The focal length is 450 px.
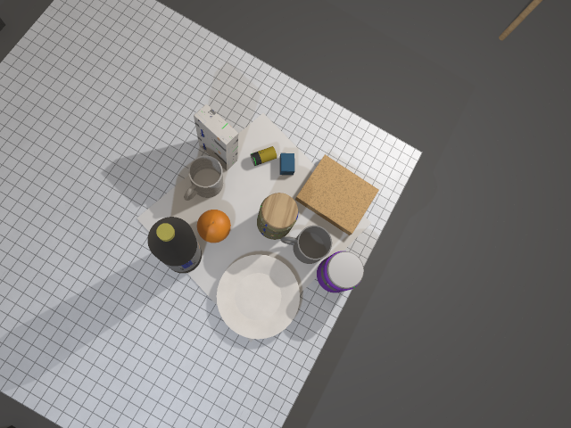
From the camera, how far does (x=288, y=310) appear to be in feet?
3.54

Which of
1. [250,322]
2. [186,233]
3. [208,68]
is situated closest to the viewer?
[186,233]

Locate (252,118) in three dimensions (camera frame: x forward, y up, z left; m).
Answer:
(1.199, 0.254, 0.086)

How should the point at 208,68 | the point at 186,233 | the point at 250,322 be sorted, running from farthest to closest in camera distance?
the point at 208,68 > the point at 250,322 > the point at 186,233

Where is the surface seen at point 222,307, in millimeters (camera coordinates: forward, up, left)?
(1060, -218, 147)

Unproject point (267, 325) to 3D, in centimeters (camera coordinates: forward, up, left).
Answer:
(107.1, -26.5, 4.3)

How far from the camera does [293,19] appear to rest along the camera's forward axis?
6.695ft

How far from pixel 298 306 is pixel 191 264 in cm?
27.4

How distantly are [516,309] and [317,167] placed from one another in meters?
1.23

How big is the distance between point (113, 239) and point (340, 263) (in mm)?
543

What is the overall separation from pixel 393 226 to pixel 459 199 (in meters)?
0.32

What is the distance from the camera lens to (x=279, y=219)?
100.1 centimetres

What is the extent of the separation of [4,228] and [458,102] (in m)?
1.82

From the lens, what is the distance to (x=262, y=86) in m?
1.22

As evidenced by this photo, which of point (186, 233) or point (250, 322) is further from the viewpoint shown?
point (250, 322)

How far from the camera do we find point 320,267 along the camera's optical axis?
1.07 meters

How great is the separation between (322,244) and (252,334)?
0.28 metres

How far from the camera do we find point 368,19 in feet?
6.84

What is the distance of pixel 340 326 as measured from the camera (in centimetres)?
175.9

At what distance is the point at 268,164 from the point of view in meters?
1.17

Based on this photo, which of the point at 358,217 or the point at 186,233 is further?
the point at 358,217

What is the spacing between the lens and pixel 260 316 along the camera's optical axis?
3.545 ft

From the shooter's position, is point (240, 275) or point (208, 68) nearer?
point (240, 275)
